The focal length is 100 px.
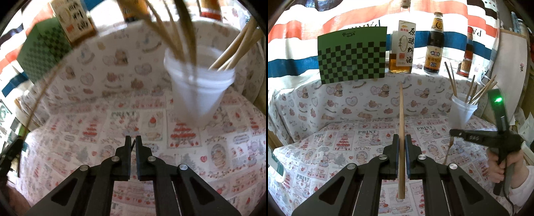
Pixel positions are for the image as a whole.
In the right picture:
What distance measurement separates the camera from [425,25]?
0.25m

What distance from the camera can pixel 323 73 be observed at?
7.50 inches

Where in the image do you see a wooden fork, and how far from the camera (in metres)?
(448, 152), 0.232 metres

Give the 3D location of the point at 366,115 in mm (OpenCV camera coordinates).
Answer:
(-106, 14, 311)

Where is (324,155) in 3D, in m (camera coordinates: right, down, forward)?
(-0.191, 0.113, 0.187)

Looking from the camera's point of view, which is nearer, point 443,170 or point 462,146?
point 443,170

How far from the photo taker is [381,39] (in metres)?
0.19

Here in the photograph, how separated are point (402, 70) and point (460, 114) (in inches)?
8.92

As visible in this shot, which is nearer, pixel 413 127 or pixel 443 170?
pixel 443 170

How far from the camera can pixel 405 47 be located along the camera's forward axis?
24.5cm

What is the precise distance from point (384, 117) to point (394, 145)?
0.802ft

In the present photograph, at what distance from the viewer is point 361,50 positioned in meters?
0.19

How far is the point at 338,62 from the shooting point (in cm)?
18.9

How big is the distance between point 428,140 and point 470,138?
0.452ft

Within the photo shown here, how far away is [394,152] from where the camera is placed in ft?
0.27

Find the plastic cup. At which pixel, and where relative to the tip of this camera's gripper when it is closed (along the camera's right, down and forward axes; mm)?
(462, 108), offset (189, -43, 136)

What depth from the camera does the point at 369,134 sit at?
275 millimetres

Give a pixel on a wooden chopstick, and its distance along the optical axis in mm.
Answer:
(401, 116), 154 mm

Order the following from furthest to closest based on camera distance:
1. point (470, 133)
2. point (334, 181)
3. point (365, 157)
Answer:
1. point (365, 157)
2. point (470, 133)
3. point (334, 181)

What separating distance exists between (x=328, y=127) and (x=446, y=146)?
0.37m
